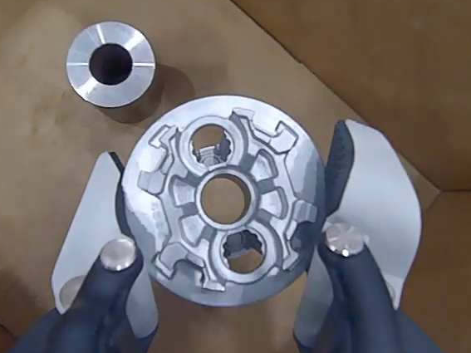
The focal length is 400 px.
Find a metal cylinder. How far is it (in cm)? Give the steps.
Pixel: (111, 66)
Endpoints: (69, 80), (156, 66)
Size in the image = sqrt((156 - 69)^2 + (80 - 66)^2) = 88 px
Real size: about 3.7 cm
Depth = focal length * real size / size in the image = 400 * 3.7 / 88 = 16.8 cm
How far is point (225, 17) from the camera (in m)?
0.229
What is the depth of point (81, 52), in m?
0.170
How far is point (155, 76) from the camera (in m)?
0.179
